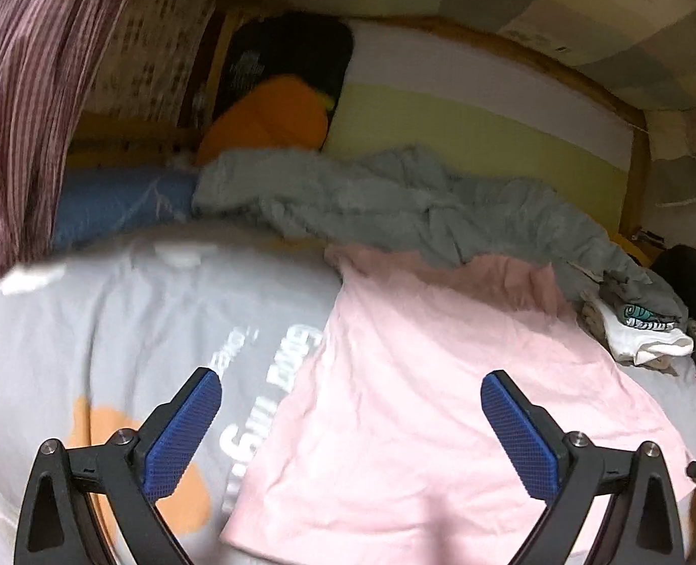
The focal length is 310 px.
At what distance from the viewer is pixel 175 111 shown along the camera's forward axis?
90.5 centimetres

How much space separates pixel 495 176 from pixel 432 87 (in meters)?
0.434

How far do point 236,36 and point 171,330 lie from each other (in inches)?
52.18

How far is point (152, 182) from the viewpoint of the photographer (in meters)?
0.552

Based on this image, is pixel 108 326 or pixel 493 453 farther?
pixel 108 326

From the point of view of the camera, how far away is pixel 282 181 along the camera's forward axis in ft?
2.378

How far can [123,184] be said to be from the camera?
1.543ft

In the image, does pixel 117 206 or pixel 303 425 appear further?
pixel 117 206

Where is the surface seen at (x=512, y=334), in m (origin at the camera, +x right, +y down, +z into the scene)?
(0.229, 0.072, 0.385)

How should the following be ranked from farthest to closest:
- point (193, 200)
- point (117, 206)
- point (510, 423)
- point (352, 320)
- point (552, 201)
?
point (552, 201)
point (193, 200)
point (117, 206)
point (352, 320)
point (510, 423)

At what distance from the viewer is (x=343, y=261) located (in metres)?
0.530

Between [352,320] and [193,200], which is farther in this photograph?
[193,200]

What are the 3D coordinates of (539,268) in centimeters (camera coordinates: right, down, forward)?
(41.4, -3.0, 57.9)

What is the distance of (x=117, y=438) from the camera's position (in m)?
0.059

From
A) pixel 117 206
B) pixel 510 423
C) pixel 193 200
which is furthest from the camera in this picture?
pixel 193 200

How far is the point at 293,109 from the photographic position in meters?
0.953

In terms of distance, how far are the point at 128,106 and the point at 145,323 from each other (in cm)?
87.3

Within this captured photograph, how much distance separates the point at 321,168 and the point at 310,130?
1.024 feet

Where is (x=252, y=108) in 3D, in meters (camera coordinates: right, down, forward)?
(-0.331, -0.605, 0.920)

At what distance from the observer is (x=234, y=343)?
264 mm

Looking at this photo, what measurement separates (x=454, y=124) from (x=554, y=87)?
0.543 m

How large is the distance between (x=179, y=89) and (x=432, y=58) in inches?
39.10

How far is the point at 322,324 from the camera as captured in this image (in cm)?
33.7
